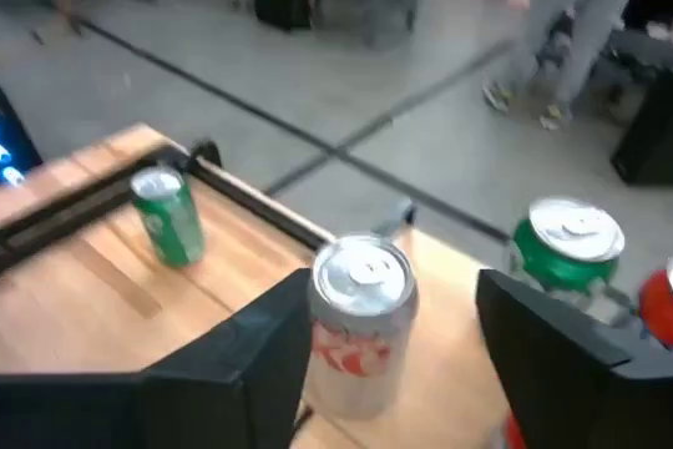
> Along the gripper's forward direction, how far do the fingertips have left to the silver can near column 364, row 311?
About 76 millimeters
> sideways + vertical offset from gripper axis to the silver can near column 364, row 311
13 millimeters left; 57 millimeters down
